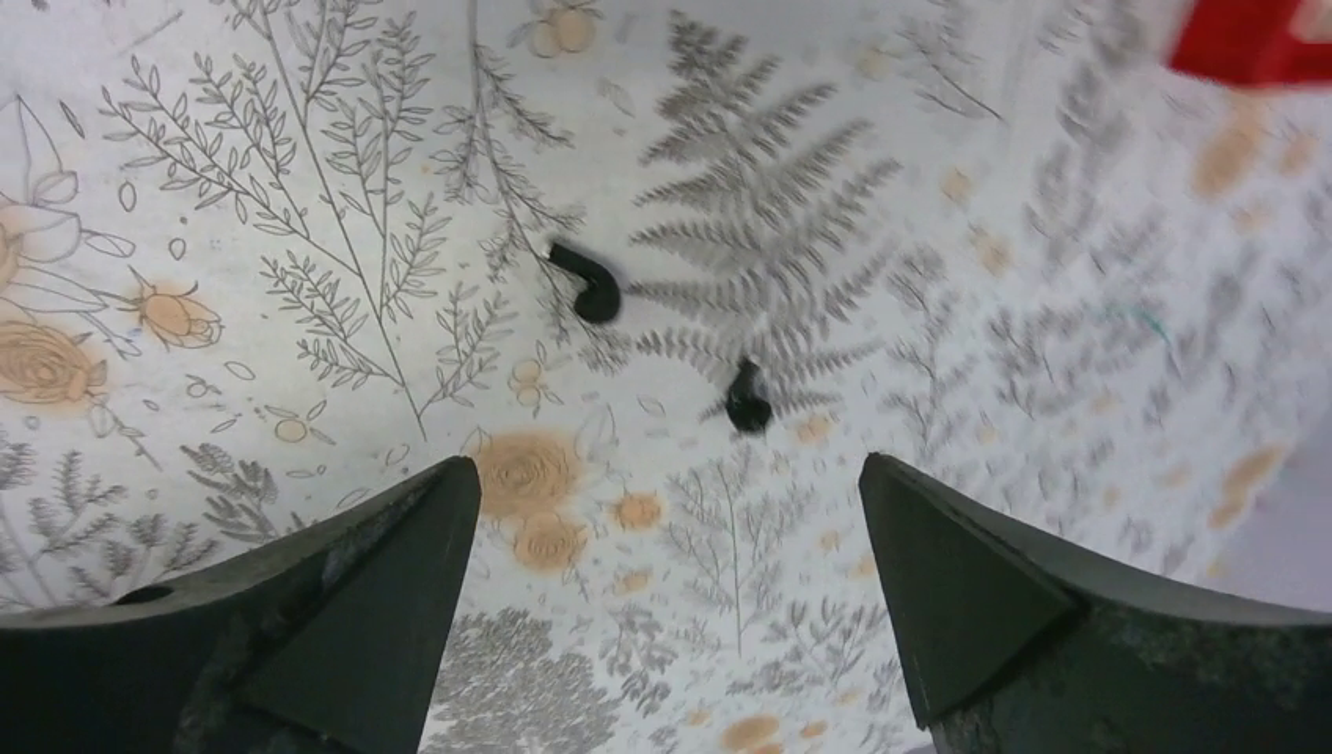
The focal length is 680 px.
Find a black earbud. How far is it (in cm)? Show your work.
Location: (599, 299)
Edges: (571, 249), (607, 320)
Apparent size = sqrt((607 - 571)**2 + (320 - 249)**2) = 80 px
Physical size ~ 2.5 cm
Depth = focal length * physical size / apparent size = 680 * 2.5 / 80 = 21.2 cm
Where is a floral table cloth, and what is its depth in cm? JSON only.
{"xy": [913, 200], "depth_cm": 23.3}
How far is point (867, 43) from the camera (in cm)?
19.7
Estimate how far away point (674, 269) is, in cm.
22.2
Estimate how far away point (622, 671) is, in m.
0.351
